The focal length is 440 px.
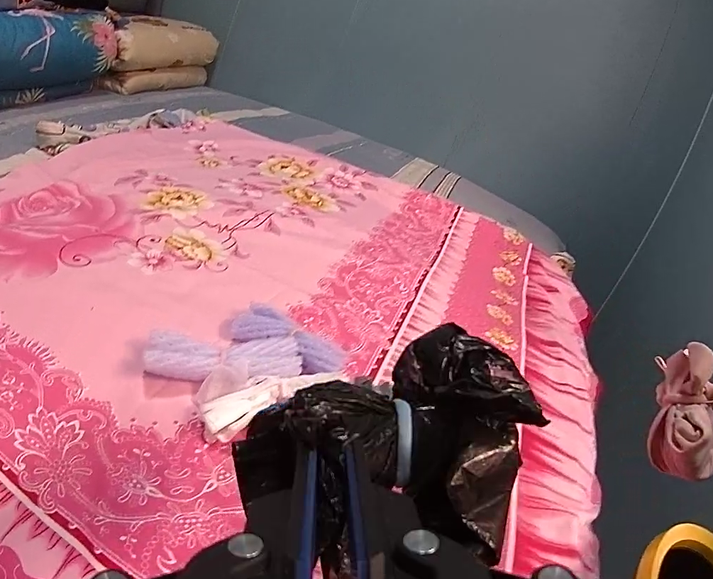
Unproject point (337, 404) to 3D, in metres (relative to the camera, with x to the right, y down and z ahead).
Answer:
(-0.006, 0.035, 0.131)

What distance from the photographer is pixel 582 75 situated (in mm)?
1396

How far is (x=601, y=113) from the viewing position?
1419 millimetres

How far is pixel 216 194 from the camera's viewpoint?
0.756m

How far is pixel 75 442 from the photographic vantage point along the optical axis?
277 millimetres

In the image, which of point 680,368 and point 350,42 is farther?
point 350,42

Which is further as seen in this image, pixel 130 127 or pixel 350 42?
pixel 350 42

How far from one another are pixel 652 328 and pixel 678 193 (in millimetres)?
613

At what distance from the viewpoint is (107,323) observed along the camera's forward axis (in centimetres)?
40.9

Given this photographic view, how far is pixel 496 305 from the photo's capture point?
0.746m

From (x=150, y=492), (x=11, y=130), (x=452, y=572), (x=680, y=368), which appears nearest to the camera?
(x=452, y=572)

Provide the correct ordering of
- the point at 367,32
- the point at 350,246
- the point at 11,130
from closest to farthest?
the point at 350,246
the point at 11,130
the point at 367,32

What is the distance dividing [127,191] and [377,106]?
52.31 inches

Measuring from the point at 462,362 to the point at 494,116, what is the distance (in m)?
1.704

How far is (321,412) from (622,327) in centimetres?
159.9

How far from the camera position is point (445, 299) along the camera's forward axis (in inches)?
26.77

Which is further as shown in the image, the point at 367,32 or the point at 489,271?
the point at 367,32

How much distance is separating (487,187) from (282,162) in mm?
1013

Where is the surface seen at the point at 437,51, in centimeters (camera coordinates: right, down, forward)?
(33.7, -97.9, 157.5)

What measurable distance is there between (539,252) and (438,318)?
19.08 inches

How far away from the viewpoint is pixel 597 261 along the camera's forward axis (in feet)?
5.333

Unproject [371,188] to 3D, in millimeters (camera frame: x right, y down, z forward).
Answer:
(37, -239, 1012)

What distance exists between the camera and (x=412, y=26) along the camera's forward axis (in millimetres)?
1565
